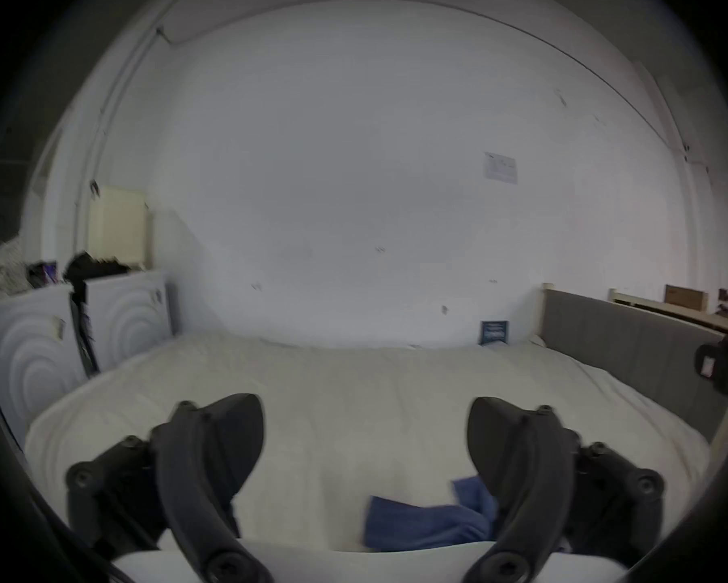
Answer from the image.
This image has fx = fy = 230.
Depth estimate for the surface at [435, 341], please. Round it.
~1.16 meters.
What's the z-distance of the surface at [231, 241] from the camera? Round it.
~1.12 meters.
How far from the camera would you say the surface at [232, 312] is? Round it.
~1.17 meters.
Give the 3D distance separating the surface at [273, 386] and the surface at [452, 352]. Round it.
~0.78 meters.
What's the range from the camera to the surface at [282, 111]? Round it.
~1.00 meters.
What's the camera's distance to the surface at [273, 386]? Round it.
~0.66 meters.
